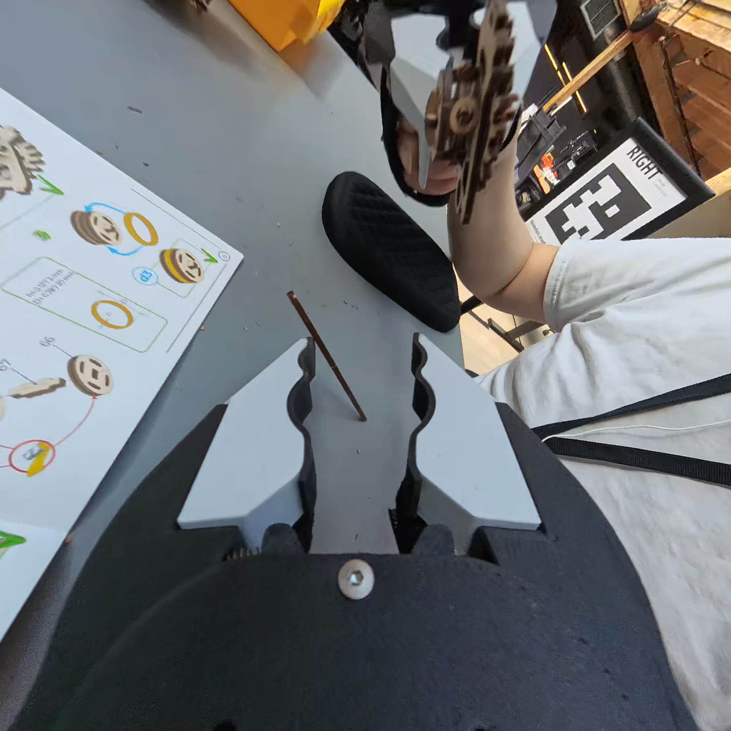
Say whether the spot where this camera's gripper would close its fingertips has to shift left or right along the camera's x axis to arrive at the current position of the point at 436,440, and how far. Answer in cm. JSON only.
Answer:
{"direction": "right", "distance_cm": 1.9}

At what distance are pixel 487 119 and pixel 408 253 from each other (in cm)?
21.7

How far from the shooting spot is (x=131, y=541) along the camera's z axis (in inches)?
2.34

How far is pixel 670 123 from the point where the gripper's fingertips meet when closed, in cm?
787.1

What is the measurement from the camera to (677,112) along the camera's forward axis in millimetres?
4785

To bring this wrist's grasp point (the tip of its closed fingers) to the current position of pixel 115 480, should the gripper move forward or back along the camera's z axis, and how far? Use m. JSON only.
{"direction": "back", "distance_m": 0.041}

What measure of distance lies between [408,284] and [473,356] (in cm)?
193.6

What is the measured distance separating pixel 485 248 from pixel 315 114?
0.235 meters

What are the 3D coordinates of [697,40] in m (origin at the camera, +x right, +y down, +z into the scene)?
(4.300, -4.211, 3.970)

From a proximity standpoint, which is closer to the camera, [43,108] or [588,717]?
[588,717]

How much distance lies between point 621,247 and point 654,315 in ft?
0.314

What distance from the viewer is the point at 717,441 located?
0.226 meters

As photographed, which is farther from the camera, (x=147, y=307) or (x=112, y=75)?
(x=112, y=75)

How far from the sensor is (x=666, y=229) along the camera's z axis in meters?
3.933

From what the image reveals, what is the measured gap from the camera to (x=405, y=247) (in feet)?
1.015

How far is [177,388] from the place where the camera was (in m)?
0.138

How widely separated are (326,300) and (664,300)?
12.99 inches

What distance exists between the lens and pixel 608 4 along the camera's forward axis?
4.383 m

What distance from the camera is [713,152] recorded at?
472.1 centimetres

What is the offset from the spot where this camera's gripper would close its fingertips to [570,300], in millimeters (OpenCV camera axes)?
(243, -62, 210)

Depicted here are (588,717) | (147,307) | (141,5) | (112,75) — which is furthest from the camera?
(141,5)

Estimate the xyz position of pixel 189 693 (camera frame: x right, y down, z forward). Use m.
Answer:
(-0.023, 0.042, 0.040)

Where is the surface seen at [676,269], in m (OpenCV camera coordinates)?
(0.311, -0.096, 0.306)

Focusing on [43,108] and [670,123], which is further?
[670,123]

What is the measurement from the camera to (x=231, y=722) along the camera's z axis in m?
0.037

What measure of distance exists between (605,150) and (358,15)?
3163 millimetres

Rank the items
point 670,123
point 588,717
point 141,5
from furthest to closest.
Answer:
1. point 670,123
2. point 141,5
3. point 588,717
